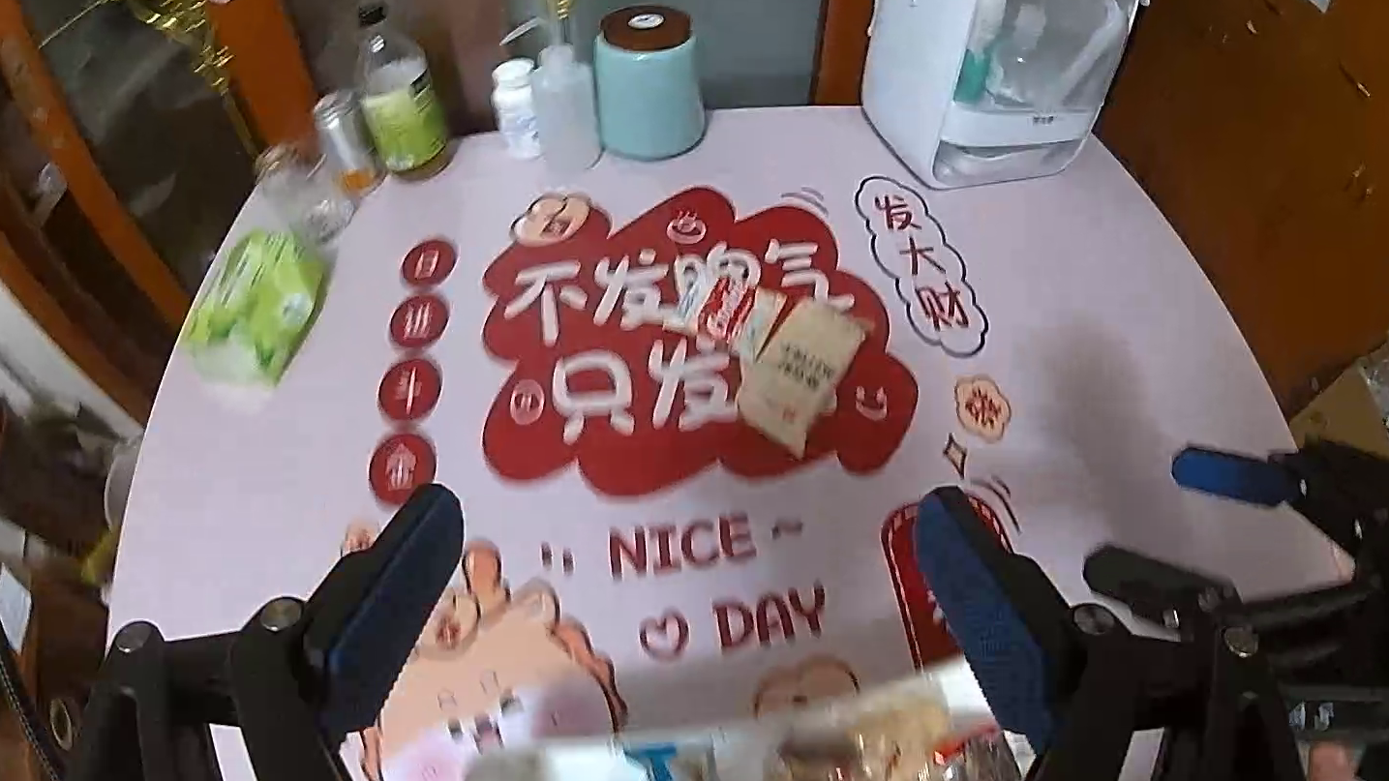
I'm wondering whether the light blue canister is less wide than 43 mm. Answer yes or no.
no
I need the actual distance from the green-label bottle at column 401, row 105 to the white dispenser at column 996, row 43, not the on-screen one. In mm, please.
~575 mm
